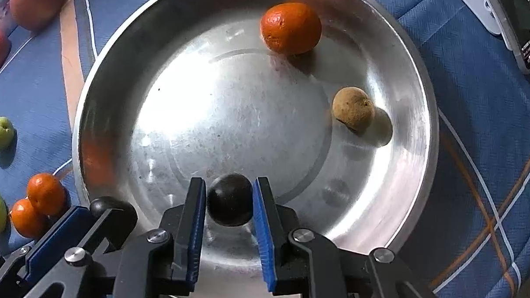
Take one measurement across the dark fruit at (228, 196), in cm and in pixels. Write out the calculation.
Actual size ≈ 2.4 cm
Edge pixels: (228, 174), (230, 226)
Apparent size = √((230 − 228)² + (226 − 174)²) = 52 px
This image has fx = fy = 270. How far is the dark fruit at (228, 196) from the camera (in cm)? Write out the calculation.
Distance = focal length × actual size / apparent size = 270 × 2.4 / 52 = 12.5 cm
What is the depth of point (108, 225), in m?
0.113
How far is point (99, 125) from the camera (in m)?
0.180
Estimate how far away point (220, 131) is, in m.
0.176
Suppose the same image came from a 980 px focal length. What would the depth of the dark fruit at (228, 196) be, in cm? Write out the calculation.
Distance = focal length × actual size / apparent size = 980 × 2.4 / 52 = 45.2 cm
